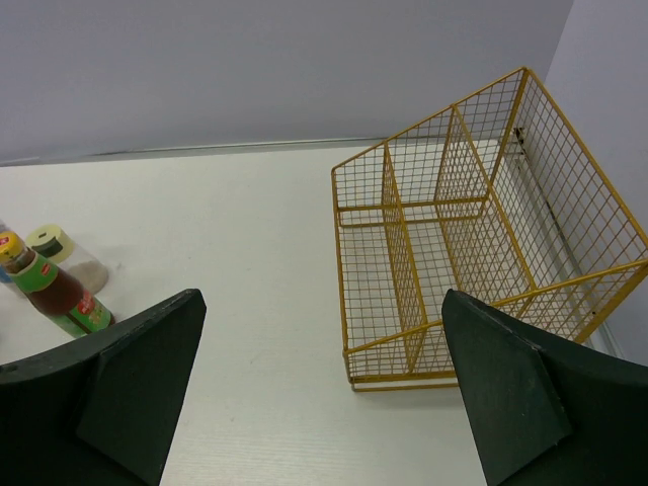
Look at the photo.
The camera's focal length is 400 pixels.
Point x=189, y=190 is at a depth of 69.3 cm.
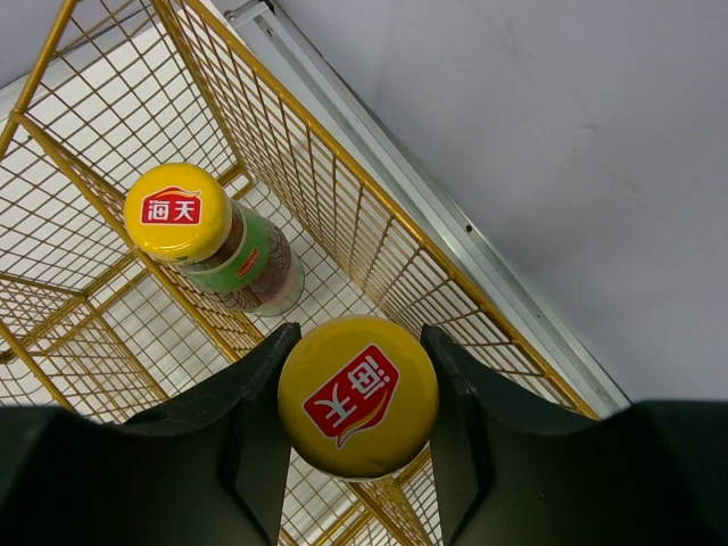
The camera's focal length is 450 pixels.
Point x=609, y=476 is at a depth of 4.0 cm.
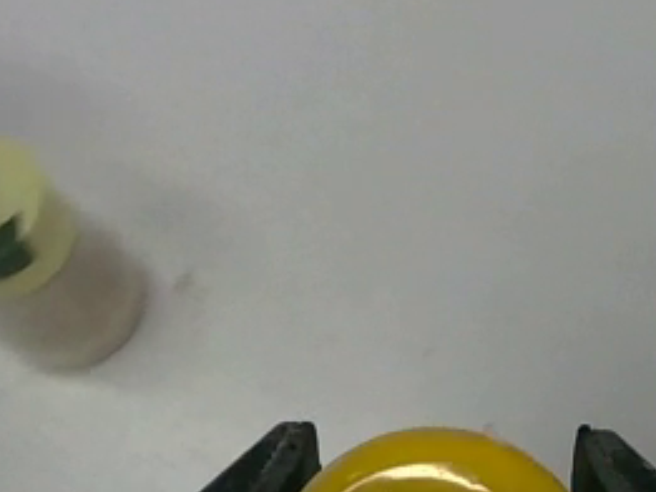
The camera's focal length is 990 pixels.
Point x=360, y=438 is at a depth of 40.5 cm.
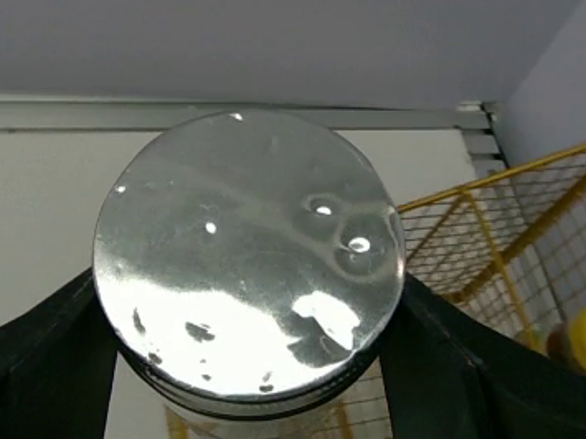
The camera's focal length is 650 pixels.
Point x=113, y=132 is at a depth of 53.3 cm.
